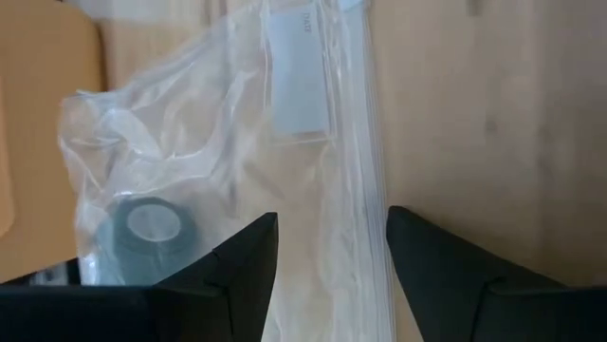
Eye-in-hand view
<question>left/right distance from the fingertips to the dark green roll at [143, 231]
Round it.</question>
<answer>That's 12 centimetres to the left.</answer>
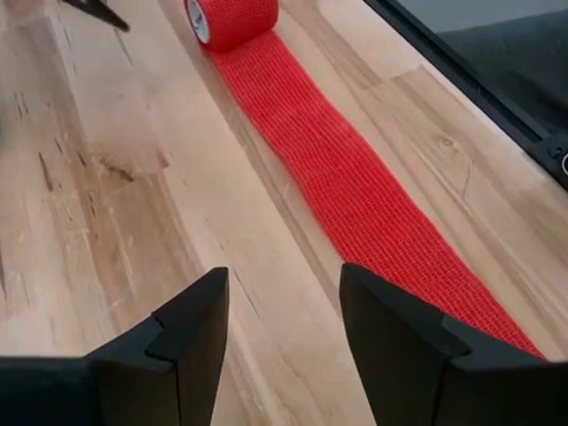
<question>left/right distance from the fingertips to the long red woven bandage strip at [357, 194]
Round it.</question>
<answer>That's 5 centimetres to the right.</answer>
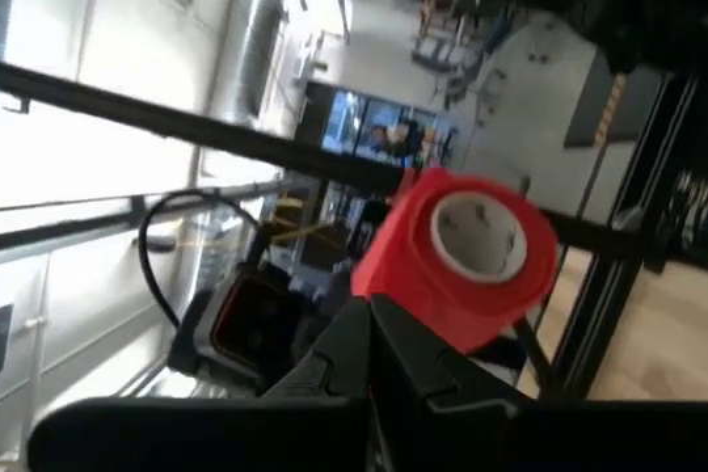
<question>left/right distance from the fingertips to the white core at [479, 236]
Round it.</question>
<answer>That's 3 centimetres to the right.</answer>
